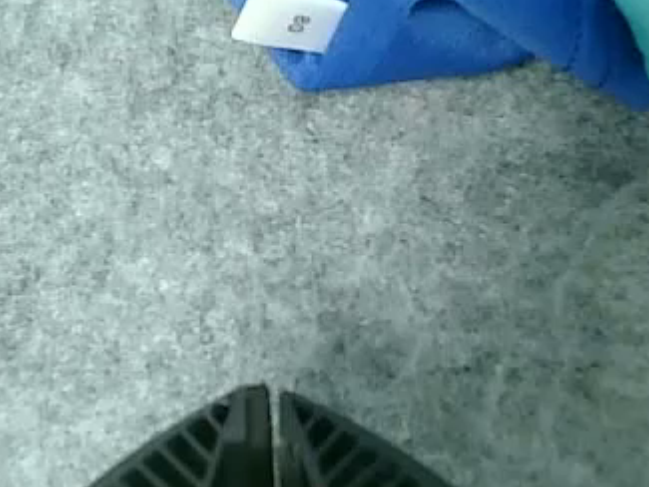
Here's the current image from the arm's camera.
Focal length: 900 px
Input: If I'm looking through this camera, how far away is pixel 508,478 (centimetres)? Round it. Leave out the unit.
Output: 15
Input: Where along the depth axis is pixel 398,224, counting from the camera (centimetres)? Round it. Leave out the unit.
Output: 17
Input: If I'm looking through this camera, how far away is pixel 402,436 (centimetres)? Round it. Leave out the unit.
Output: 16
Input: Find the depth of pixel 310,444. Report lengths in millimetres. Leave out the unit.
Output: 121
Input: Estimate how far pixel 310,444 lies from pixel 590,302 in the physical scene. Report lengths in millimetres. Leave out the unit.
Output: 64
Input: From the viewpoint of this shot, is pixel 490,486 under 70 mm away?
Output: no
